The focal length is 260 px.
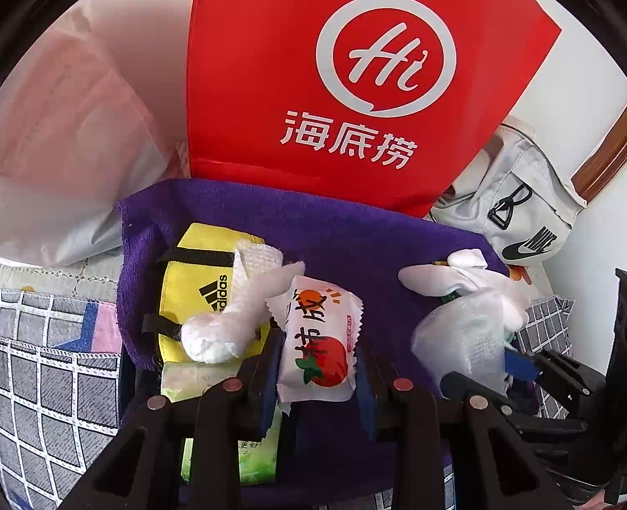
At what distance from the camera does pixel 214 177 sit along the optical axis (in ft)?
0.590

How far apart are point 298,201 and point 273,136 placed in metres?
0.056

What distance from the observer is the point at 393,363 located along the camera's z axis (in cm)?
17.6

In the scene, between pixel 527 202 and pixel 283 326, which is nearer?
pixel 283 326

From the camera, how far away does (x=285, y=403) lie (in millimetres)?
98

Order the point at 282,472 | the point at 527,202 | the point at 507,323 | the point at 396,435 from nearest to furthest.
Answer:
the point at 396,435 → the point at 282,472 → the point at 507,323 → the point at 527,202

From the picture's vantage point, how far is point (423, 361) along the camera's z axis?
0.537ft

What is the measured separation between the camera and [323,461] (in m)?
0.123

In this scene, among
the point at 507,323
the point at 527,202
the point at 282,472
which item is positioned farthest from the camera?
the point at 527,202

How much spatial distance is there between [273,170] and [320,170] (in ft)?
0.114

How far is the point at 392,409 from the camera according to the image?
0.220 feet

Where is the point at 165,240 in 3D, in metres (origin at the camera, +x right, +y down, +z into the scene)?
(-0.097, -0.011, 0.147)

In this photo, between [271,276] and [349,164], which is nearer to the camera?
[271,276]

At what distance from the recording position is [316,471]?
11.7 centimetres

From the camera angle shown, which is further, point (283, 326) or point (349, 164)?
point (349, 164)

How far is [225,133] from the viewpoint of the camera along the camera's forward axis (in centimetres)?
15.0

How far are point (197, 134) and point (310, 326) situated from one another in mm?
143

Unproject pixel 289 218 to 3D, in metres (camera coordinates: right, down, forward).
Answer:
(-0.019, -0.028, 0.196)

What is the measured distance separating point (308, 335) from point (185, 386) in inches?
2.22

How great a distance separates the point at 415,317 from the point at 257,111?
0.650 feet

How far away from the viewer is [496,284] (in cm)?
17.8

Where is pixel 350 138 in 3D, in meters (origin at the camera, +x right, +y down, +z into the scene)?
(0.025, -0.079, 0.159)

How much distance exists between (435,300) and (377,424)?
18.2cm
